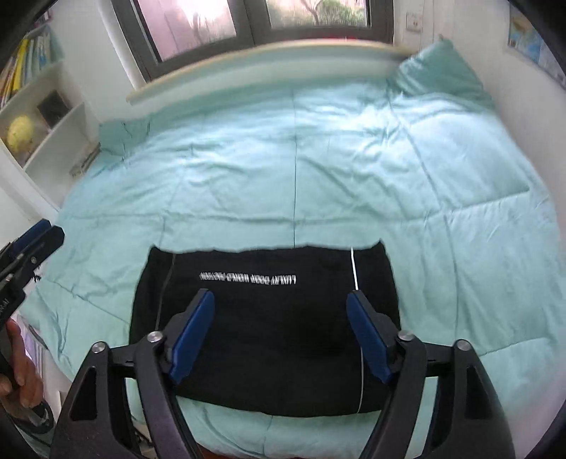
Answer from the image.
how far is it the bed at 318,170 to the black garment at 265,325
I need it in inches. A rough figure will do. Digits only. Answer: 17
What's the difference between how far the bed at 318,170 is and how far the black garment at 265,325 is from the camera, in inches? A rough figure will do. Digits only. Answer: 9
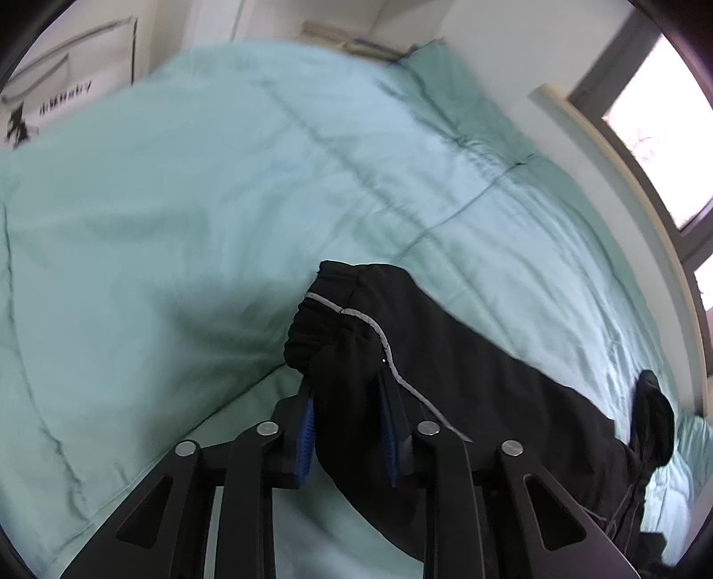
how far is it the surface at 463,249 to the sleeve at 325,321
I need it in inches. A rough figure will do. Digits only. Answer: 6
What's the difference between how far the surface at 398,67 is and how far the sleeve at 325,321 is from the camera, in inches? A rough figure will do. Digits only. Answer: 13
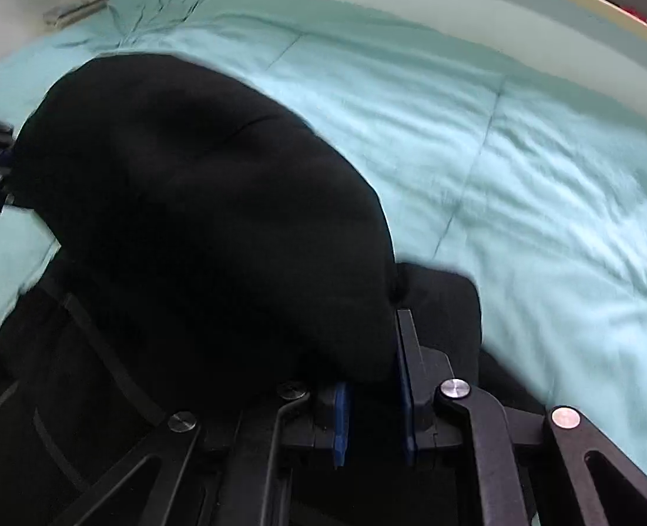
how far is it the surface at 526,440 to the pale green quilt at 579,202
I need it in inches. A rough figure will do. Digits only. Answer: 20
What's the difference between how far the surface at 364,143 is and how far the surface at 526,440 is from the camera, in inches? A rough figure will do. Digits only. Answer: 17
